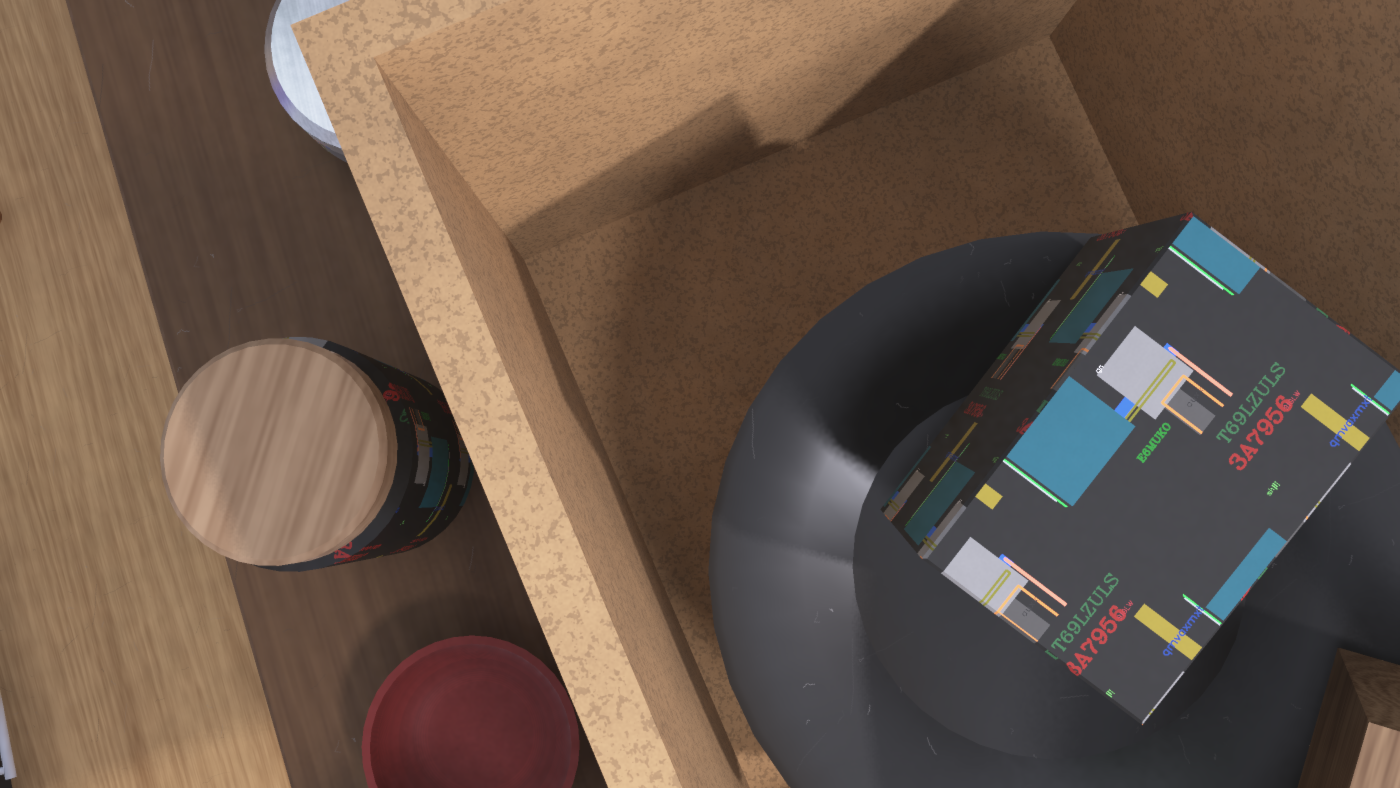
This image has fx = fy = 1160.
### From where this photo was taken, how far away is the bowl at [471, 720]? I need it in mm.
451mm.

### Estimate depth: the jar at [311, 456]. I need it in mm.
338mm.

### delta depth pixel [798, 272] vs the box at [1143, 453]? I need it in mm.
201mm.

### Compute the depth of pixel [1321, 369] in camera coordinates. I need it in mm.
264mm.

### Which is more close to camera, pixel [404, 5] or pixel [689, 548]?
Pixel [404, 5].

